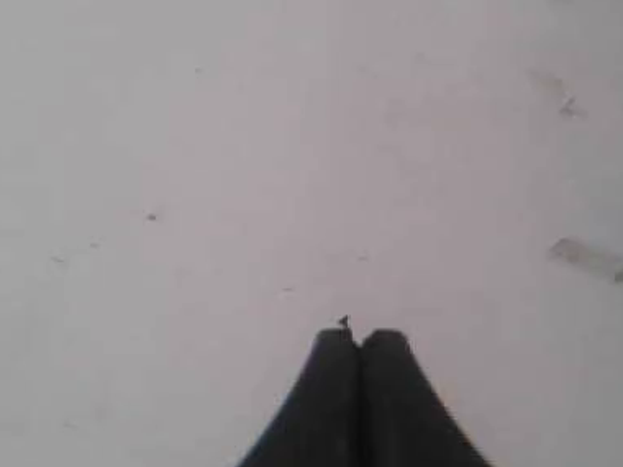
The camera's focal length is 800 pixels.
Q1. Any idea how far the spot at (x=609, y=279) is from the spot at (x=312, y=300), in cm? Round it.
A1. 17 centimeters

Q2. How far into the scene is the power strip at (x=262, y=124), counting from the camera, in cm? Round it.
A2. power strip not visible

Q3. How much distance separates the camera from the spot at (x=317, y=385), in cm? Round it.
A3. 10 centimeters

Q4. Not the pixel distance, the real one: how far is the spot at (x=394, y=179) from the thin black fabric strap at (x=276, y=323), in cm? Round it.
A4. can't see any thin black fabric strap

